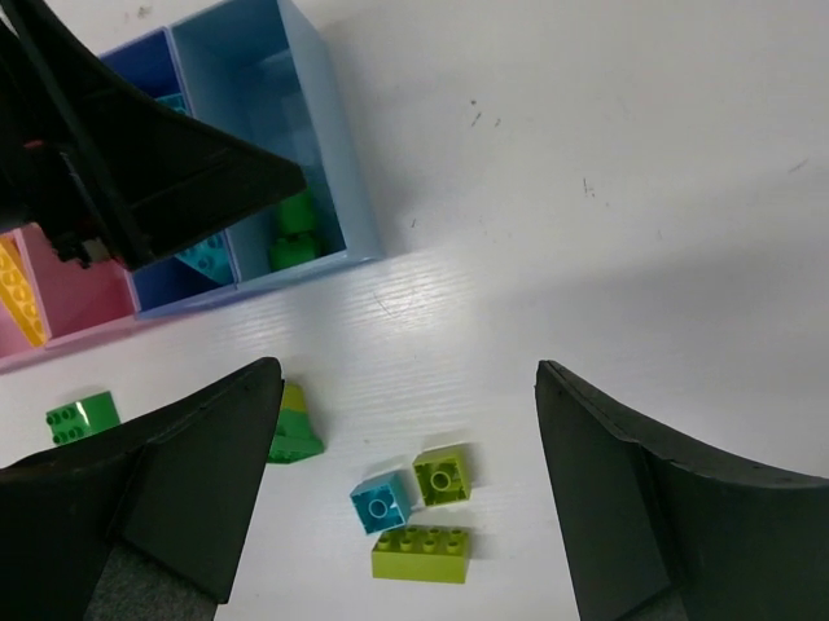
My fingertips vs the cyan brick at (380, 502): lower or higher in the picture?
higher
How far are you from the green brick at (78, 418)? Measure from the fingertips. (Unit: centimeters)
37.7
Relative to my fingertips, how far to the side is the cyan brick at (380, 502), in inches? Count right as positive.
-1.0
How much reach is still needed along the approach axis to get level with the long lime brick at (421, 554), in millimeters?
9
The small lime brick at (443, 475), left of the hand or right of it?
right
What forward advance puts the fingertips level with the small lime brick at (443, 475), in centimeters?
5.4
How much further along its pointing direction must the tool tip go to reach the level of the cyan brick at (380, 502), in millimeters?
41
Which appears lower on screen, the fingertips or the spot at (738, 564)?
the spot at (738, 564)
